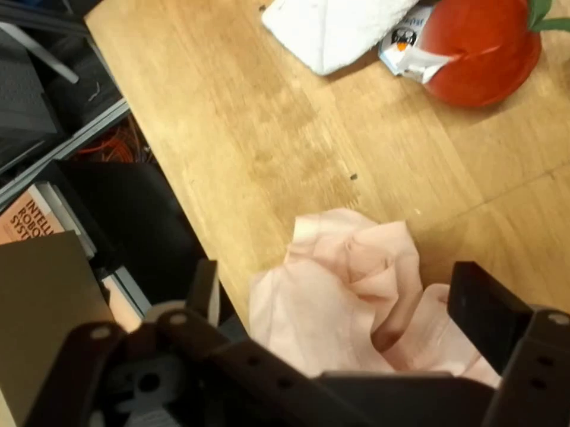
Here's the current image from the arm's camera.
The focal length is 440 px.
Where along the depth axis is the cream cloth near 323,319, counting from the camera?
A. 0.295 m B. 0.535 m C. 0.162 m D. 0.972 m
=> A
Give me the depth of point 127,111.
A. 1.281 m B. 0.712 m
=> A
Work out how far point 388,56 is from the camera's viewpoint.
A. 0.338 m B. 0.701 m
=> A
Which sits closer to the camera, point 161,390 or point 91,409, in this frame?
A. point 161,390 B. point 91,409
=> B
